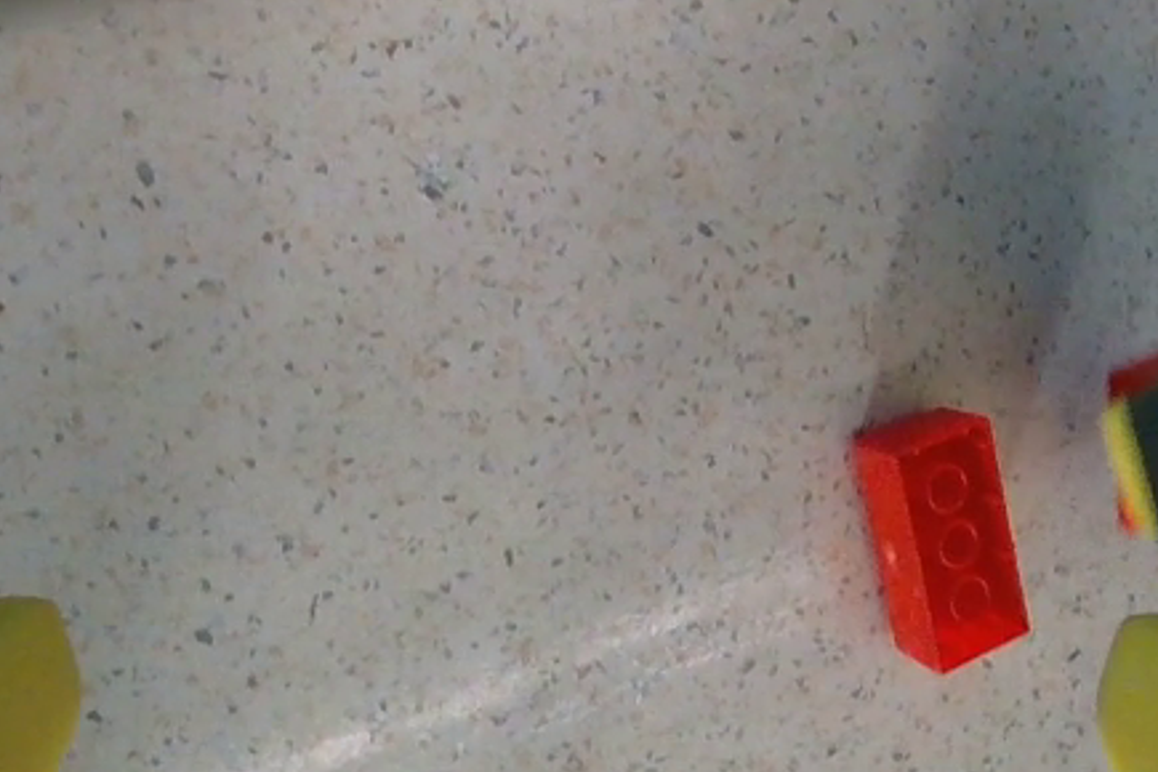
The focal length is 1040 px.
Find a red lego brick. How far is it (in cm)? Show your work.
Position in the image: (927, 472)
Opposite edges: (913, 415), (972, 658)
Size in the image = sqrt((972 - 913)^2 + (658 - 415)^2) = 250 px
Actual size ≈ 6.7 cm
Depth = focal length * actual size / size in the image = 1040 * 6.7 / 250 = 27.9 cm
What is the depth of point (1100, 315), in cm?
31.7
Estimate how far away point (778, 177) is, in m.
0.28
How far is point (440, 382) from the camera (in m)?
0.25
